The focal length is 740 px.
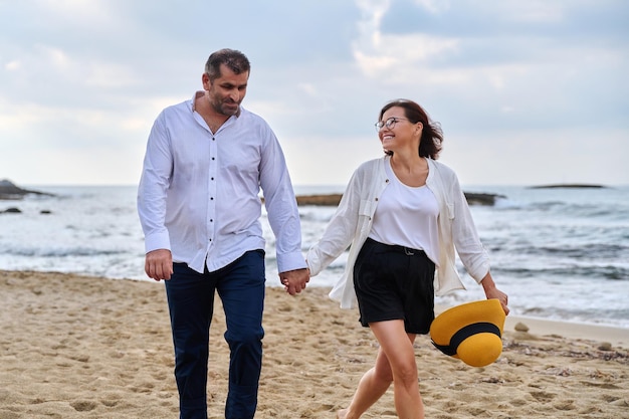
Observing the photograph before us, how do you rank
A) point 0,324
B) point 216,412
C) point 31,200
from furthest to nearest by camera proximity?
point 31,200 → point 0,324 → point 216,412

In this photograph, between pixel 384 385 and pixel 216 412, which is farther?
pixel 216 412

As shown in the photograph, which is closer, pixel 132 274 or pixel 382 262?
pixel 382 262

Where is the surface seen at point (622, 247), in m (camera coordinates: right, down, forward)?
(7.84, 0.97, 18.72)

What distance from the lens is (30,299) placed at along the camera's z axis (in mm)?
10062

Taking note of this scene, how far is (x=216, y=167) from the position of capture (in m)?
3.64

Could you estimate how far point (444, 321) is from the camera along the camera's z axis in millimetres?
3803

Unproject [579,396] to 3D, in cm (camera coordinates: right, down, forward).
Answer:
(198, 140, 549)

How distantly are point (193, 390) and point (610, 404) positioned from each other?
3164mm

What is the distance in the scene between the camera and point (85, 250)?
1944 centimetres

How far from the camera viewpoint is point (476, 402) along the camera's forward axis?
5328mm

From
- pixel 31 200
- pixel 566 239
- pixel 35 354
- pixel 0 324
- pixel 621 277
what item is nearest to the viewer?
pixel 35 354

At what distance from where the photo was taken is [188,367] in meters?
3.74

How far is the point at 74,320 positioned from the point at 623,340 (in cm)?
641

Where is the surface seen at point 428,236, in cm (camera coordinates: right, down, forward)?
(60, 14, 389)

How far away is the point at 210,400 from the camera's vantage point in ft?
17.5

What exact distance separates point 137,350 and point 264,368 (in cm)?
141

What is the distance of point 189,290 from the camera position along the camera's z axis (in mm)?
3668

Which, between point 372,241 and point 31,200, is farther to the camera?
point 31,200

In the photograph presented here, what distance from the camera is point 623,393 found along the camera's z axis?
18.5ft

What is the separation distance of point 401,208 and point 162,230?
4.06ft

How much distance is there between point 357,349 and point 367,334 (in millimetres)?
875

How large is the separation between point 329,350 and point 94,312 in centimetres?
346
